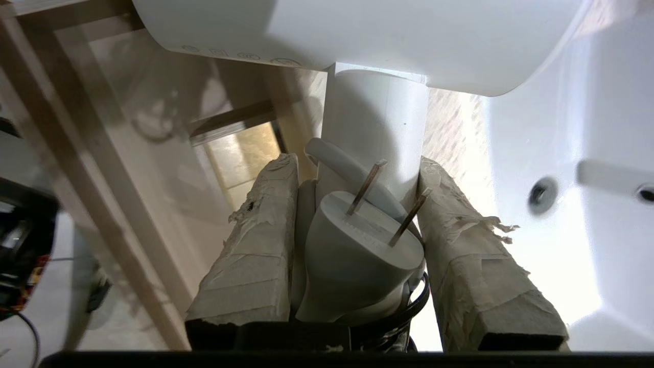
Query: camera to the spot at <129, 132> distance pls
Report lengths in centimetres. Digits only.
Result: 70.9
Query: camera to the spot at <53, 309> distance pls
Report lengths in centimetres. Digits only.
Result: 73.5
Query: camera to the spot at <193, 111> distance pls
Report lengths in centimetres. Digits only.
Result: 72.9
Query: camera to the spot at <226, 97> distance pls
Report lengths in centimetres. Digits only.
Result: 74.0
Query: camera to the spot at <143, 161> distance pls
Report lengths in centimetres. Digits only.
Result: 73.3
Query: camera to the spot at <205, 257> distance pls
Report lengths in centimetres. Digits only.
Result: 83.8
